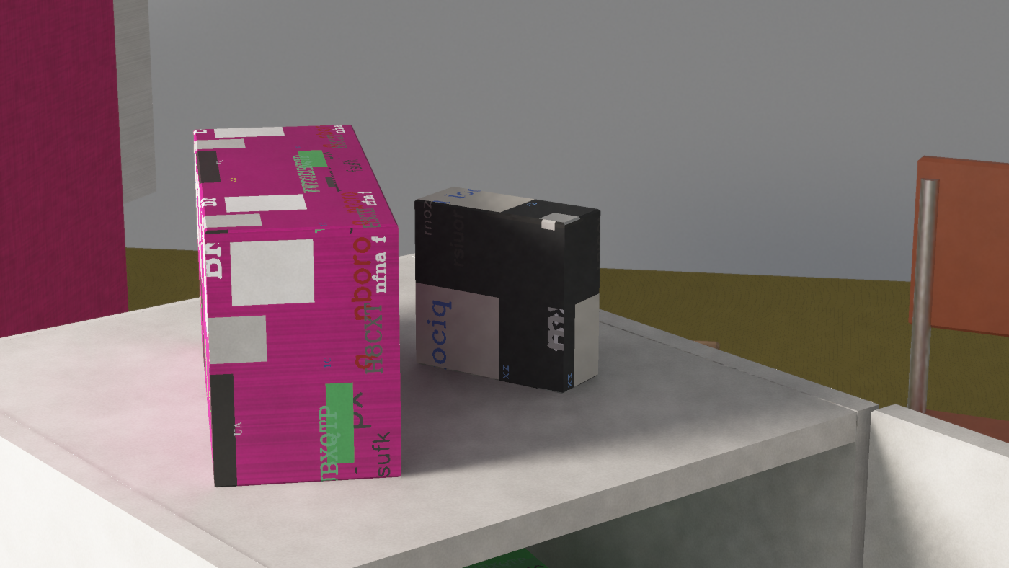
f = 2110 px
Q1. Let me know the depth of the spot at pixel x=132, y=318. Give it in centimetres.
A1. 95 cm

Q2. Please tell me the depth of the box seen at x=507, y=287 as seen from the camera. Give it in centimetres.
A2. 85 cm

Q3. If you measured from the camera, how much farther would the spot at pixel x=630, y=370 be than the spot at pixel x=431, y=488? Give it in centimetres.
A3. 13 cm

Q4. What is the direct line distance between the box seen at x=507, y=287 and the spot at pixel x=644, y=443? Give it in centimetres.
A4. 10 cm

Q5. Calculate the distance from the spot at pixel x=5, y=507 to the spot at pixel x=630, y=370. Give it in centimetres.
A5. 26 cm

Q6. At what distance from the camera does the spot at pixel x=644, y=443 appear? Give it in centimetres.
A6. 79 cm

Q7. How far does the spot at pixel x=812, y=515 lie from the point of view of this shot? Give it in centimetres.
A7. 86 cm

